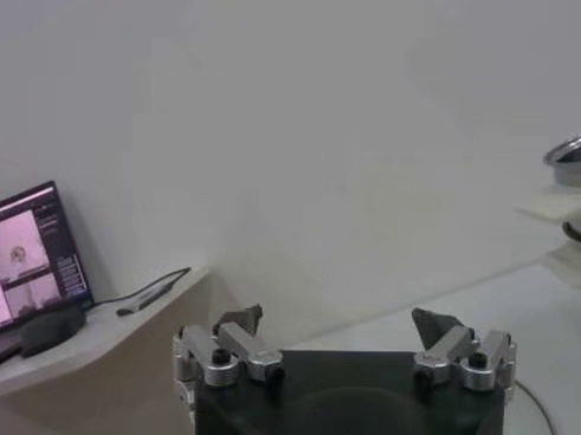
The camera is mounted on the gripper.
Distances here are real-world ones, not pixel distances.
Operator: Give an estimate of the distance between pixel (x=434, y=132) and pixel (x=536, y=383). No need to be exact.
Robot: 41 centimetres
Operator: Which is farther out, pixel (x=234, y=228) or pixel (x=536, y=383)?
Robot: Pixel (x=234, y=228) lies farther out.
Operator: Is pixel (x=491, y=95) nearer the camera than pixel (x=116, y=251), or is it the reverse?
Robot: I'd say pixel (x=491, y=95).
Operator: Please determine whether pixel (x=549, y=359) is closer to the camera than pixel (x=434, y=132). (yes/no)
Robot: Yes.
